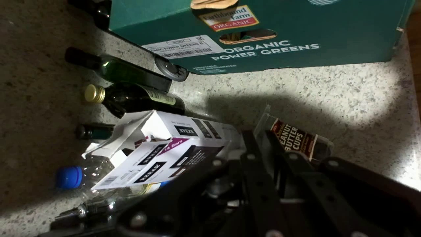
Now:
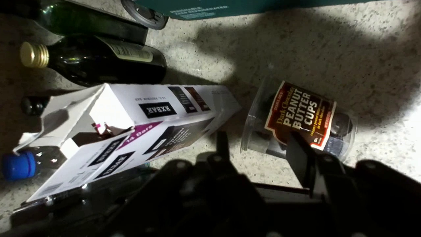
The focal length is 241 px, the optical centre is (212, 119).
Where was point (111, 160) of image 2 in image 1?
[150, 165]
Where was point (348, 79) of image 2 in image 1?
[328, 119]
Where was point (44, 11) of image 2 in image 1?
[103, 64]
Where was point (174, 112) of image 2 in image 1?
[196, 135]
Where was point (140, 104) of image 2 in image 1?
[175, 125]
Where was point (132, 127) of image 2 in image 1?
[170, 138]
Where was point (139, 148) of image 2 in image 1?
[169, 161]
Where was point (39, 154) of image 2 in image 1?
[85, 168]
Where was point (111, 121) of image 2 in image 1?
[156, 134]
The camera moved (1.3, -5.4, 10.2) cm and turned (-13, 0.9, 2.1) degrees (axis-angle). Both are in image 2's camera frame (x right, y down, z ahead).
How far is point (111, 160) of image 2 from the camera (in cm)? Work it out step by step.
In image 1: (150, 165)
Lens distortion: small
With the camera's turn undone = (150, 165) rotated by (13, -0.9, -2.1) degrees = (148, 112)
Disparity in y = 112 − 160 = -48 px
Pixels from centre = 112 − 119 = -7 px
Depth = (focal length × move down − pixels from centre × move ahead) ÷ disparity = (241 × (-5.4) − (-7) × 10.2) ÷ (-48) = (-1301.4 − (-71.4)) ÷ (-48) = -1230 ÷ (-48) = 25.6 cm
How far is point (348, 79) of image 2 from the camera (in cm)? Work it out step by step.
In image 1: (328, 119)
Lens distortion: small
With the camera's turn undone = (328, 119) rotated by (13, -0.9, -2.1) degrees = (325, 59)
Disparity in x = 325 − 348 = -23 px
Pixels from centre = 325 − 212 = 113 px
Depth = (focal length × move right − pixels from centre × move ahead) ÷ disparity = (241 × 1.3 − 113 × 10.2) ÷ (-23) = (313.3 − 1152.6) ÷ (-23) = -839.3 ÷ (-23) = 36.5 cm
